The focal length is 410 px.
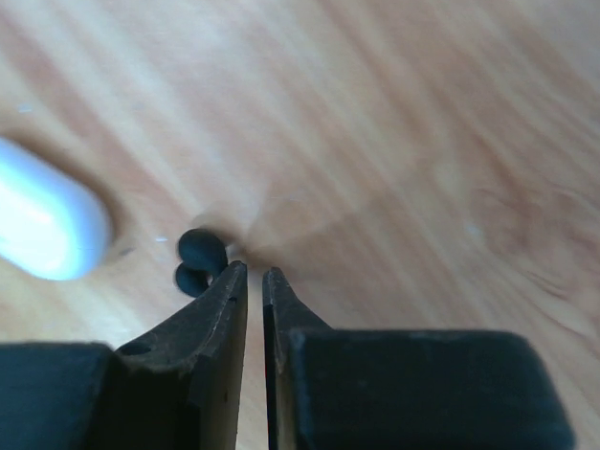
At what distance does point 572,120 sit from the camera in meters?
0.12

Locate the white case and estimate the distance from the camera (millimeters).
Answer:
(17, 206), 131 millimeters

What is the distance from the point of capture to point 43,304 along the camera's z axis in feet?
0.58

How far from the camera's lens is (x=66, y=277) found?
0.15 m

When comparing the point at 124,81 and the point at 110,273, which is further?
the point at 110,273

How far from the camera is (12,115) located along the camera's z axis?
0.14 m

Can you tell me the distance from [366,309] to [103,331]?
11.6 cm

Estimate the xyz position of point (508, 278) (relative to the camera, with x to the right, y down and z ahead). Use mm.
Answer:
(68, 17, 139)

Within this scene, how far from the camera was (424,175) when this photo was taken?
0.13 m

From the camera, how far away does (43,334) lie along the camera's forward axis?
185 mm

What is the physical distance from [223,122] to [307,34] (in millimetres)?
37

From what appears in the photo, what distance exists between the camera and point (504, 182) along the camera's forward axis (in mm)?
127

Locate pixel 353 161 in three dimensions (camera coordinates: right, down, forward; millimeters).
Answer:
(17, -20, 132)

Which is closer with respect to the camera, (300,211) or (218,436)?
(218,436)

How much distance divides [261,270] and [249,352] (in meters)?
0.04

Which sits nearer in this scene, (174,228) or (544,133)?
(544,133)

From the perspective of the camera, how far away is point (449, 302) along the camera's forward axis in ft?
0.48

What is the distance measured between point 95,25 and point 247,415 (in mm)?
165
